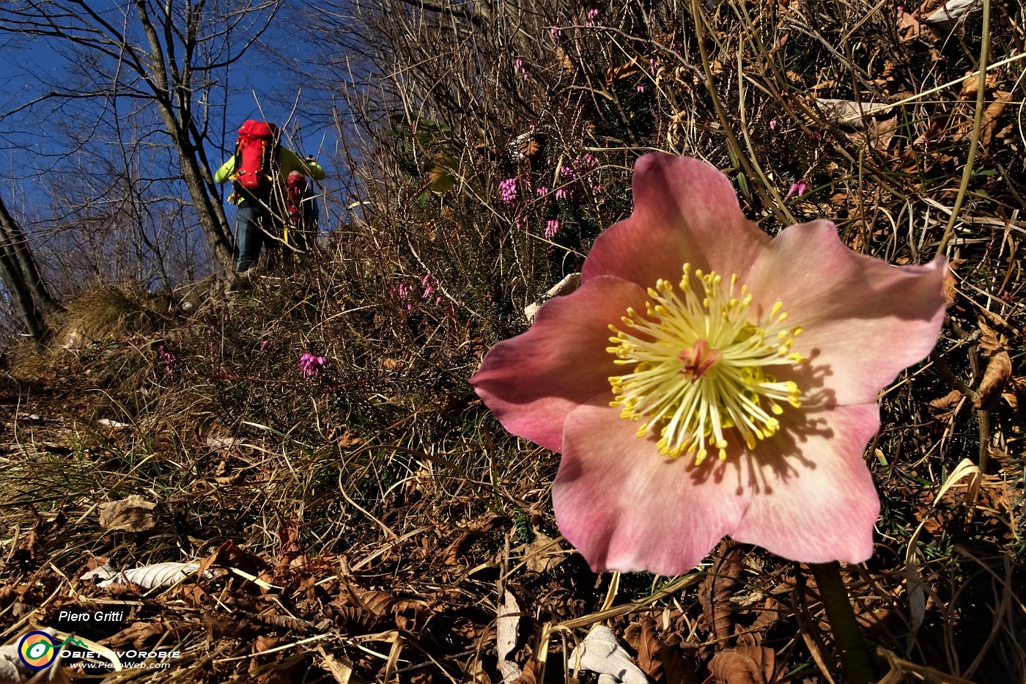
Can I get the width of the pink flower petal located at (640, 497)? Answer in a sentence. The pink flower petal located at (640, 497) is roughly 1.1 in across.
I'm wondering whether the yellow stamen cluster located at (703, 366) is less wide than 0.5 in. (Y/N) N
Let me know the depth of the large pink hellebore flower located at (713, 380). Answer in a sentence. Measured from the camera, the large pink hellebore flower located at (713, 380) is 4.6 in away.
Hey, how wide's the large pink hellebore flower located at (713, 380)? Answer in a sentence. Width-wise, the large pink hellebore flower located at (713, 380) comes in at 2.8 in.
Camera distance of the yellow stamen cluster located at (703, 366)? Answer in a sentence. Measured from the camera, the yellow stamen cluster located at (703, 366) is 4.5 in away.
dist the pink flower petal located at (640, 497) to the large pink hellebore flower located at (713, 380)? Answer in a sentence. Going straight from the pink flower petal located at (640, 497) to the large pink hellebore flower located at (713, 380) covers 0.9 in.
